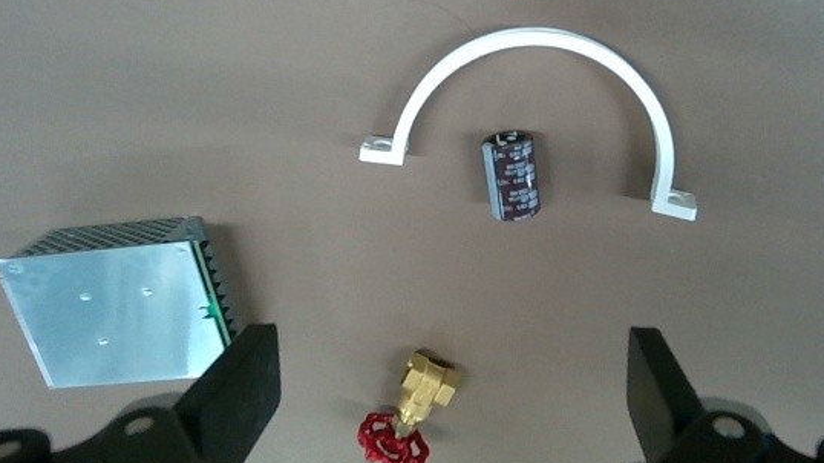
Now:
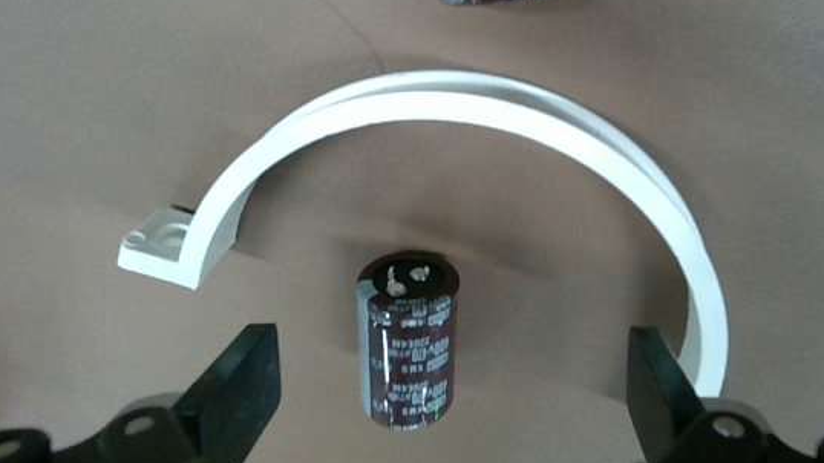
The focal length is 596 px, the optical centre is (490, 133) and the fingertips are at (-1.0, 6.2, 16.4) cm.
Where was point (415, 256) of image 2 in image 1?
[507, 131]
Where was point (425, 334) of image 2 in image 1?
[522, 160]
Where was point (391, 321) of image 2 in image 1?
[504, 154]
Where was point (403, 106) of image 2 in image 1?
[492, 45]
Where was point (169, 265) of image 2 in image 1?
[387, 155]
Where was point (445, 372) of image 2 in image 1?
[534, 184]
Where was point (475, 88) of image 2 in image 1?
[524, 30]
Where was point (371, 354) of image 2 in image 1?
[496, 178]
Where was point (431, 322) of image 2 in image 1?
[523, 153]
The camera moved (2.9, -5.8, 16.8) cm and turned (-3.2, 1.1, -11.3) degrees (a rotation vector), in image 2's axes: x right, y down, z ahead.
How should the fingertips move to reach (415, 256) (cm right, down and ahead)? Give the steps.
In image 1: (507, 131)
Lens distortion: small
With the camera's turn undone = (507, 131) rotated by (3.2, -1.1, 11.3) degrees = (499, 100)
Disparity in y = 100 - 256 = -156 px
Pixels from centre = 100 - 133 = -33 px
Depth = (focal length × move down - pixels from centre × move ahead) / disparity = (596 × (-5.8) - (-33) × 16.8) / (-156) = (-3456.8 - (-554.4)) / (-156) = -2902.4 / (-156) = 18.6 cm
Right of the camera = (x - centre x) × depth / focal length = (415 - 490) × 18.6 / 596 = -2.3 cm
Down from the camera = (y - centre y) × depth / focal length = (256 - 133) × 18.6 / 596 = 3.8 cm
Offset = (right, down, depth) - fingertips = (-2.3, 3.8, 18.6) - (-1.0, 6.2, 16.4) = (-1.3, -2.4, 2.2) cm
Would closing now pinch that exact spot? no
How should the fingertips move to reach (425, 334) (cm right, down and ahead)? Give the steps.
In image 1: (522, 160)
Lens distortion: small
With the camera's turn undone = (522, 160) rotated by (3.2, -1.1, 11.3) degrees = (508, 132)
Disparity in y = 132 - 334 = -202 px
Pixels from centre = 132 - 133 = -1 px
Depth = (focal length × move down - pixels from centre × move ahead) / disparity = (596 × (-5.8) - (-1) × 16.8) / (-202) = (-3456.8 - (-16.8)) / (-202) = -3440 / (-202) = 17.0 cm
Right of the camera = (x - centre x) × depth / focal length = (425 - 490) × 17.0 / 596 = -1.9 cm
Down from the camera = (y - centre y) × depth / focal length = (334 - 133) × 17.0 / 596 = 5.7 cm
Offset = (right, down, depth) - fingertips = (-1.9, 5.7, 17.0) - (-1.0, 6.2, 16.4) = (-0.9, -0.5, 0.6) cm
Would closing now pinch that exact spot? maybe
